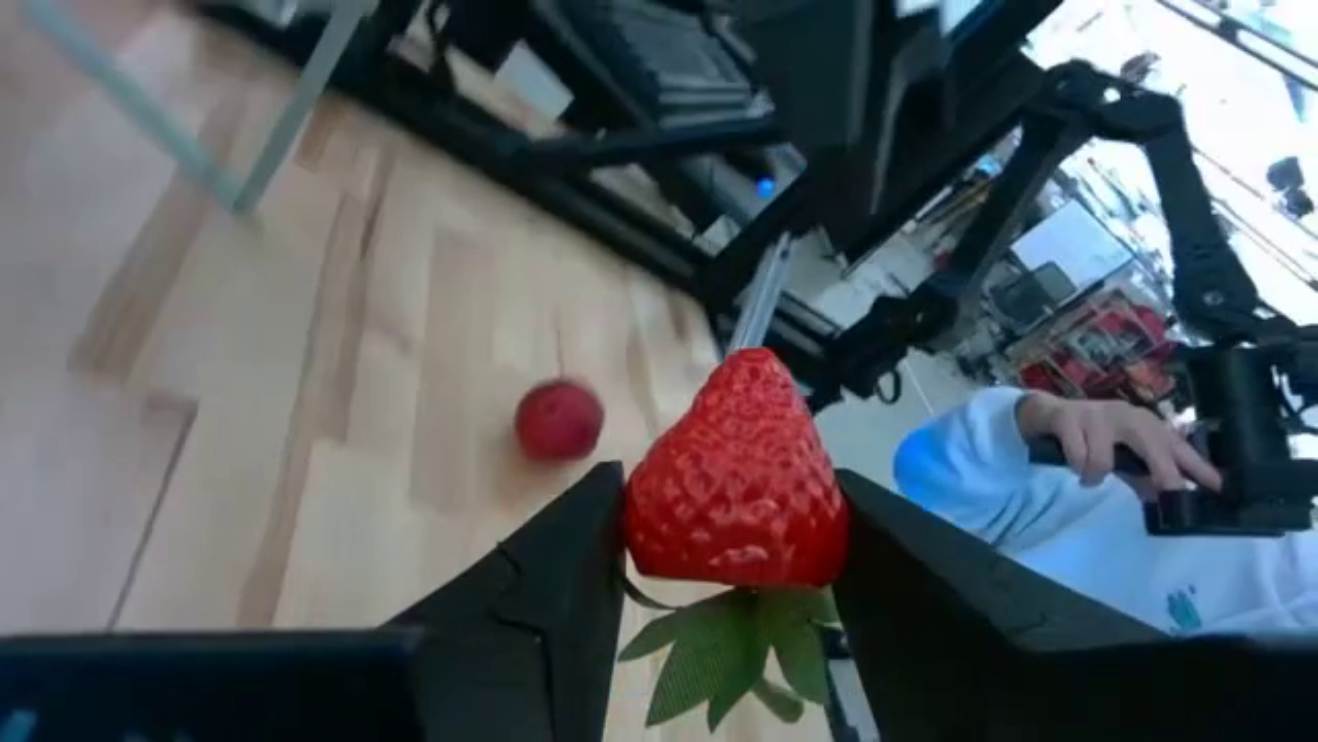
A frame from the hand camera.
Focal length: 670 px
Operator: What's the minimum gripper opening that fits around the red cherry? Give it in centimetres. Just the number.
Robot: 4.5
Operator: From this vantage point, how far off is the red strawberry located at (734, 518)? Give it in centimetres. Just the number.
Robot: 8.4
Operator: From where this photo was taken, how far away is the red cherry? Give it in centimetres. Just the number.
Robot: 34.6
